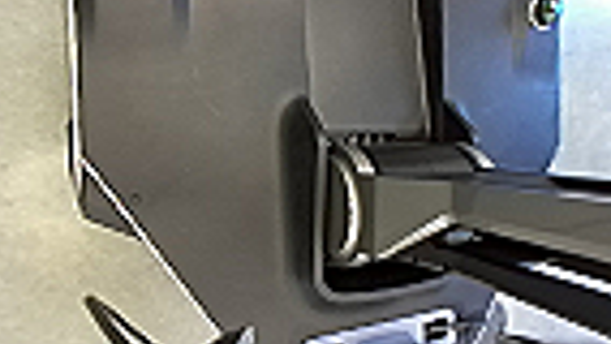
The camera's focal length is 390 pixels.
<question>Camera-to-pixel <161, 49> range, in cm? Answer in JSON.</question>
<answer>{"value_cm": 38.7}</answer>
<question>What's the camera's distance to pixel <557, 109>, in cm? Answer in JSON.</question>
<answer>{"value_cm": 60.1}</answer>
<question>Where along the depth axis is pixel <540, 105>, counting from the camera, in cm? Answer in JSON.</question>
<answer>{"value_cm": 58.8}</answer>
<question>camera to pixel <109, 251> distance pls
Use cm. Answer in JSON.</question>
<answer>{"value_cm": 67.4}</answer>
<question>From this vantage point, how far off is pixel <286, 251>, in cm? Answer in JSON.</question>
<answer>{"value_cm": 42.3}</answer>
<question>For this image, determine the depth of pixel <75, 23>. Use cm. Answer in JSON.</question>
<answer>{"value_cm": 35.7}</answer>
